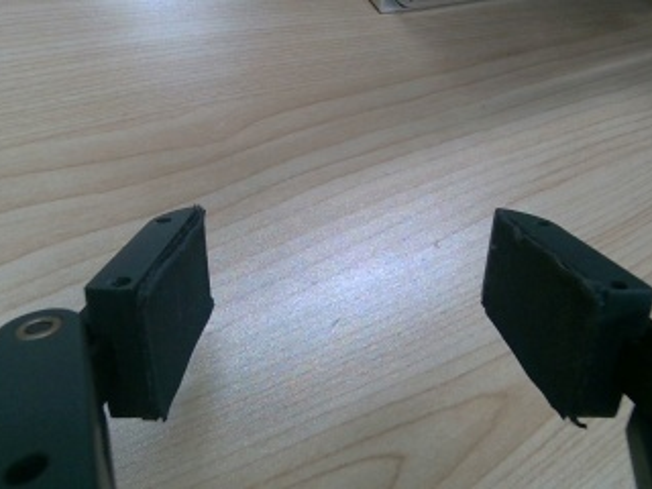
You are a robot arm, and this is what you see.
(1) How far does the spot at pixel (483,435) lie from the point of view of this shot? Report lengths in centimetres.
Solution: 13.2 centimetres
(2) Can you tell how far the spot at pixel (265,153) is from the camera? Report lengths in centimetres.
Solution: 16.7 centimetres
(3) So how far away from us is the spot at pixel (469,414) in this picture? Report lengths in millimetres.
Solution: 134 millimetres
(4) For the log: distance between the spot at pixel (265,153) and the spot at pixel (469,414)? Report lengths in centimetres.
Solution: 11.3 centimetres
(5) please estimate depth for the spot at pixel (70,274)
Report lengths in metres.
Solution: 0.130 metres
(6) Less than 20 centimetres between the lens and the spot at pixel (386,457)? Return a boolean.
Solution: true
